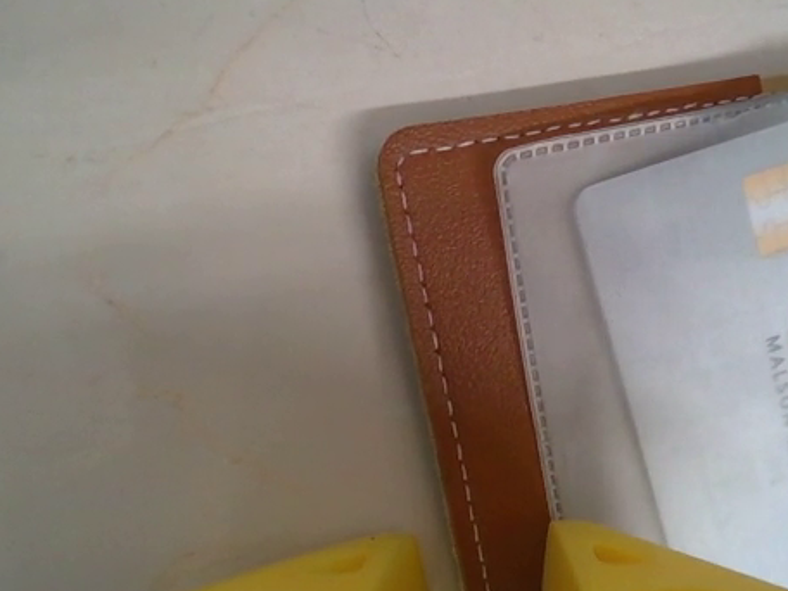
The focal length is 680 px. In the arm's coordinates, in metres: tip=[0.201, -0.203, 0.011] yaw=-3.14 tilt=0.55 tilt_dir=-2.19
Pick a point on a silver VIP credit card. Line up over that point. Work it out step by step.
Silver VIP credit card: at (776, 353)
Spot straight below the gripper: (477, 554)
Offset right in the image ≈ 0.039 m
Offset up in the image ≈ 0.028 m
Image right, in the arm's axes = (cos(yaw), sin(yaw)) = (cos(-3.14), sin(-3.14)) = (-1.000, -0.002)
Image up, in the arm's axes = (-sin(yaw), cos(yaw)) = (0.002, -1.000)
Move = offset right × image right + offset up × image up = 0.039 × (-1.000, -0.002) + 0.028 × (0.002, -1.000) = (-0.039, -0.028) m
Target = tip + move = (0.201, -0.203) + (-0.039, -0.028) = (0.162, -0.231) m
Length of the move = √((-0.039)² + (-0.028)²) = 0.048 m
Already lined up (within 0.02 m)? 0.048 ≥ 0.02, so no
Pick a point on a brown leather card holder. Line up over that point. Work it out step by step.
Brown leather card holder: at (448, 320)
Spot straight below the gripper: (477, 554)
Offset right in the image ≈ -0.006 m
Offset up in the image ≈ 0.033 m
Image right, in the arm's axes = (cos(yaw), sin(yaw)) = (cos(-3.14), sin(-3.14)) = (-1.000, -0.002)
Image up, in the arm's axes = (-sin(yaw), cos(yaw)) = (0.002, -1.000)
Move = offset right × image right + offset up × image up = -0.006 × (-1.000, -0.002) + 0.033 × (0.002, -1.000) = (0.006, -0.033) m
Target = tip + move = (0.201, -0.203) + (0.006, -0.033) = (0.207, -0.236) m
Length of the move = √(0.006² + (-0.033)²) = 0.034 m
Already lined up (within 0.02 m)? 0.034 ≥ 0.02, so no
